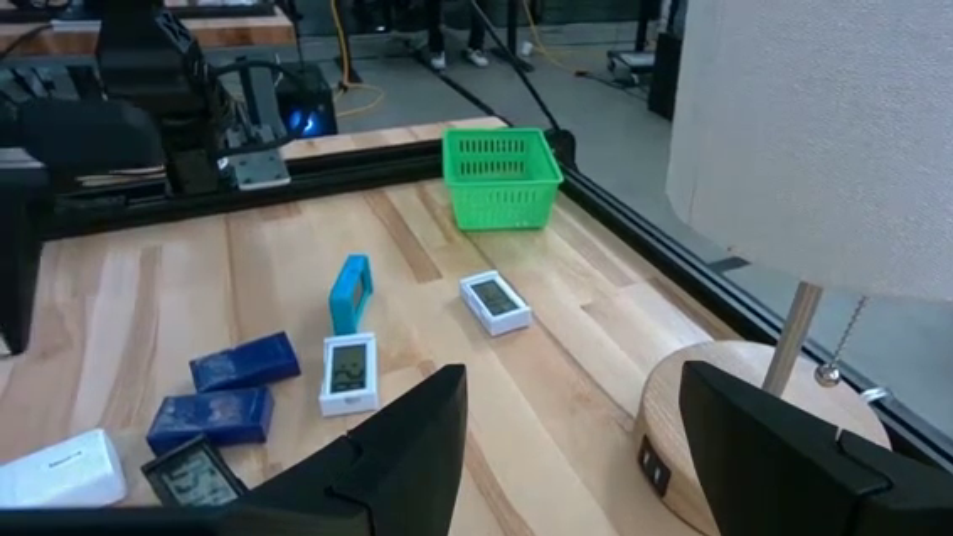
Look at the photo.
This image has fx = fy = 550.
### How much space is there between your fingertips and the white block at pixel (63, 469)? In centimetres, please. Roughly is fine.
31 cm

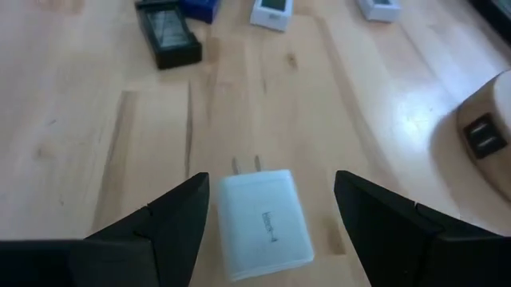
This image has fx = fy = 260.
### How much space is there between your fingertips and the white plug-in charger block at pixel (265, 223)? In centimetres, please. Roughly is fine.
2 cm

